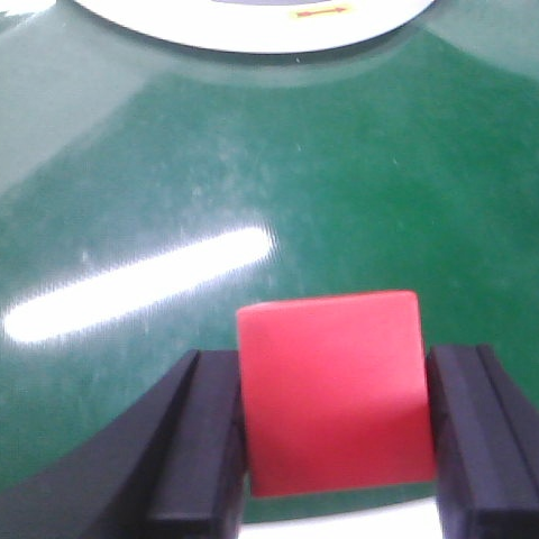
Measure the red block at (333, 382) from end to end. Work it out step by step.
Real size ≈ 3.7 cm
Edge pixels: (325, 298), (344, 489)
Size in pixels = √((344 − 325)² + (489 − 298)²) = 192 px
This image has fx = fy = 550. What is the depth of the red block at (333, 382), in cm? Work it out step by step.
Distance from the camera = focal length × real size ÷ size in pixels = 550 × 3.7 ÷ 192 = 10.6 cm
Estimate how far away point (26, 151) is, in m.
0.519
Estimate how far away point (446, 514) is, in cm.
9.6
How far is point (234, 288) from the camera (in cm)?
45.7
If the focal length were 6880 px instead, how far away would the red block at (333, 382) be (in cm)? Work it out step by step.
Distance from the camera = focal length × real size ÷ size in pixels = 6880 × 3.7 ÷ 192 = 132.6 cm
